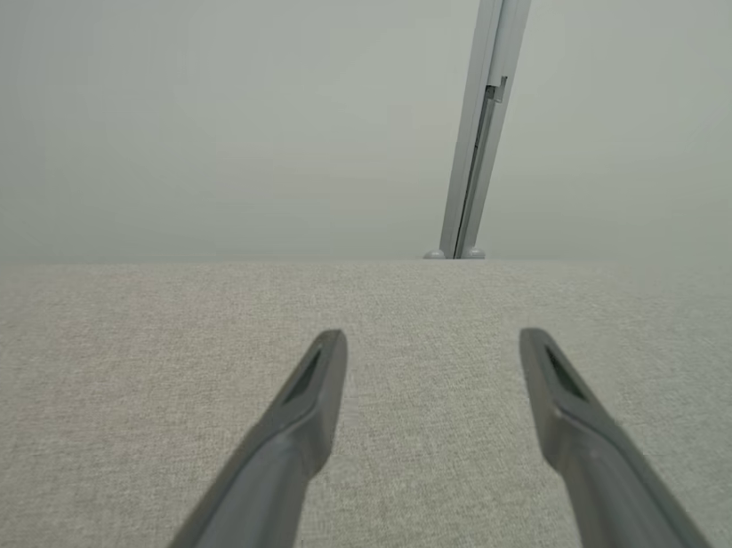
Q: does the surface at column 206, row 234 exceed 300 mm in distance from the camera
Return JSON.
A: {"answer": true}
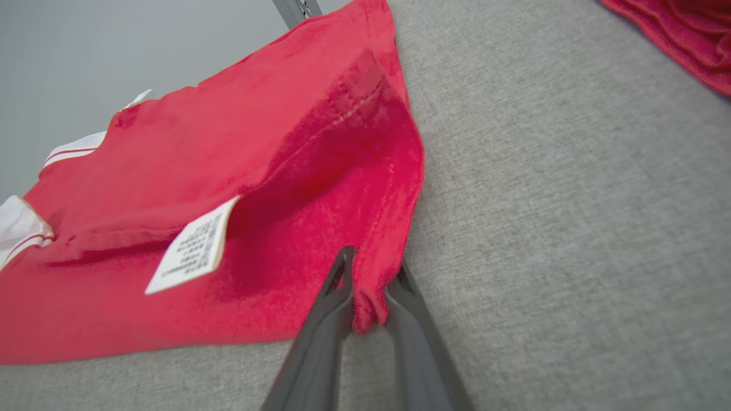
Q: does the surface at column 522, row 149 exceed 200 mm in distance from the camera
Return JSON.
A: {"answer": false}
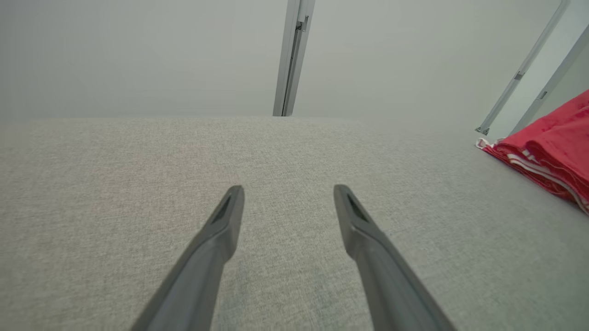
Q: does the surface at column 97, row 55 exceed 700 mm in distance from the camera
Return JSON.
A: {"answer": false}
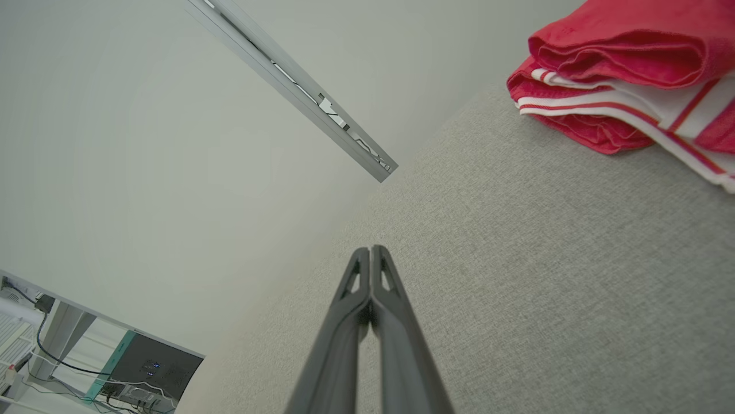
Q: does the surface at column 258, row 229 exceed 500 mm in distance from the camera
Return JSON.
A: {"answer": true}
